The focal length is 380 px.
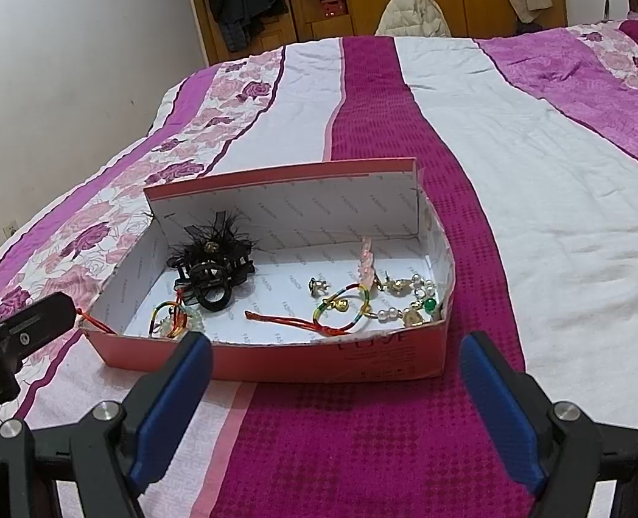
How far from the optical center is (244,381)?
0.818 feet

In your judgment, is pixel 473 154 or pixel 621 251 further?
pixel 473 154

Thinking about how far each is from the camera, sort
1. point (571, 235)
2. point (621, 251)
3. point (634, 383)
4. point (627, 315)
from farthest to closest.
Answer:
point (571, 235) → point (621, 251) → point (627, 315) → point (634, 383)

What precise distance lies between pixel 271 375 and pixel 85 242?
0.395 meters

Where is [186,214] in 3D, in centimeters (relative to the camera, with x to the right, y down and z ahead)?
(-13.6, -4.4, 36.5)

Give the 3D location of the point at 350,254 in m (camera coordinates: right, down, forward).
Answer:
(0.029, -0.004, 0.346)

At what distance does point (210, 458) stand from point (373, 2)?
8.724 feet

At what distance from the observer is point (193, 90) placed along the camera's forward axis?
1166 mm

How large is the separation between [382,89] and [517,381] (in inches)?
38.50

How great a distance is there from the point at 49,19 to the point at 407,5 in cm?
217.9

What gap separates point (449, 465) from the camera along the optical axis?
0.170m

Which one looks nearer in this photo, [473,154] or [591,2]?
[473,154]

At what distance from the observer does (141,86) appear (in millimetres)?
2163

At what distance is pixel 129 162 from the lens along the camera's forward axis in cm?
82.0

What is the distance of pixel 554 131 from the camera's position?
1.614ft

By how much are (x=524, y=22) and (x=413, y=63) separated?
5.622 ft

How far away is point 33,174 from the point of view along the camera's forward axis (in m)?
1.415

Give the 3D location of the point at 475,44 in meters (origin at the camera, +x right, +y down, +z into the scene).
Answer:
(0.510, -0.698, 1.000)

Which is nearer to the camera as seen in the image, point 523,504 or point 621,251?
point 523,504

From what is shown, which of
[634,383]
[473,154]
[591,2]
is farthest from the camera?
[591,2]

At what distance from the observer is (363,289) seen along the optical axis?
0.288 metres

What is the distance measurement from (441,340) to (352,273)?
12.8 cm

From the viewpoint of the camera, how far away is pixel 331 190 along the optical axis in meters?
0.329
